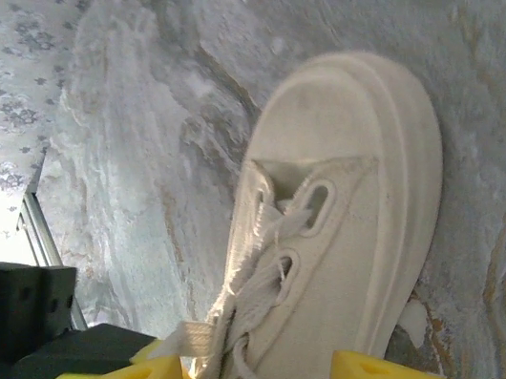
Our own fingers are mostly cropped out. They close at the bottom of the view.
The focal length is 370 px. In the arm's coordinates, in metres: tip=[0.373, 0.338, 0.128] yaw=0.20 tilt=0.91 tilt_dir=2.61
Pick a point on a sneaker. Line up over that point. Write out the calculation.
Sneaker: at (356, 182)
Spot straight below the gripper: (419, 323)
Error right in the picture ~ 0.000 m
Error up in the picture ~ 0.058 m
Picture right, in the arm's axes = (cos(yaw), sin(yaw)) = (cos(0.20), sin(0.20)) = (0.980, 0.199)
Picture up, in the arm's axes = (-sin(yaw), cos(yaw)) = (-0.199, 0.980)
Move = error right * picture right + error up * picture up = 0.000 * (0.980, 0.199) + 0.058 * (-0.199, 0.980) = (-0.012, 0.057) m
New position = tip + move = (0.373, 0.338) + (-0.012, 0.057) = (0.361, 0.395) m
Length of the move = sqrt((-0.012)**2 + 0.057**2) = 0.058 m
Lined up to begin with (within 0.02 m)? 0.058 >= 0.02, so no
